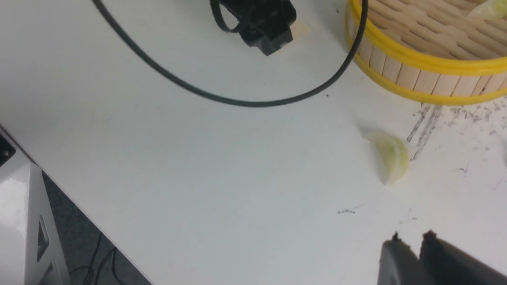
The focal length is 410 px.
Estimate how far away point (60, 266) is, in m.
0.60
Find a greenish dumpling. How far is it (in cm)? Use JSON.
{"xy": [391, 154], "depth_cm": 40.9}
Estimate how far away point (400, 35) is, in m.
0.45
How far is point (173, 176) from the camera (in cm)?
46.2
